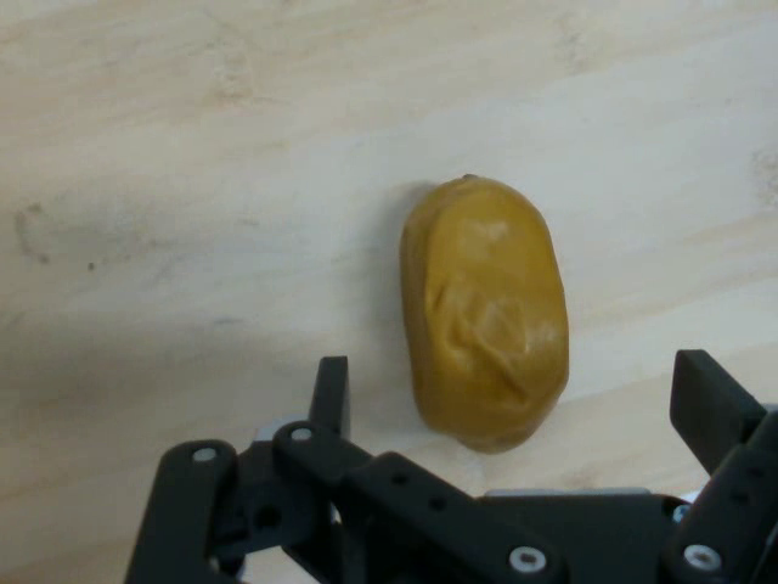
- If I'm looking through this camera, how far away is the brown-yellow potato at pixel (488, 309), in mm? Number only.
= 204
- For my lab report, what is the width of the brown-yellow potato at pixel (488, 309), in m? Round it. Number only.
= 0.05
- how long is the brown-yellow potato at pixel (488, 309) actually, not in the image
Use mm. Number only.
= 84
